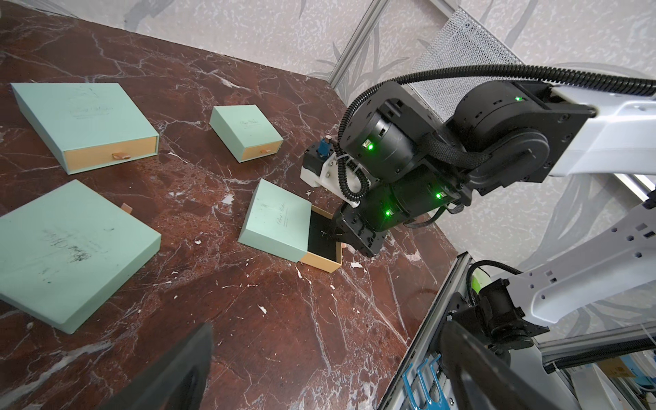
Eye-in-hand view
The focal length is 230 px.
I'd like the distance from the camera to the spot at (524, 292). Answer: 35.8 cm
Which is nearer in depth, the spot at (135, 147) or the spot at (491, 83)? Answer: The spot at (491, 83)
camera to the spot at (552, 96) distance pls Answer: 18.0 cm
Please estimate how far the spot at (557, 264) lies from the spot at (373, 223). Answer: 28.5 cm
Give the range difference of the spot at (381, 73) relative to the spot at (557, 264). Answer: 44.7 cm
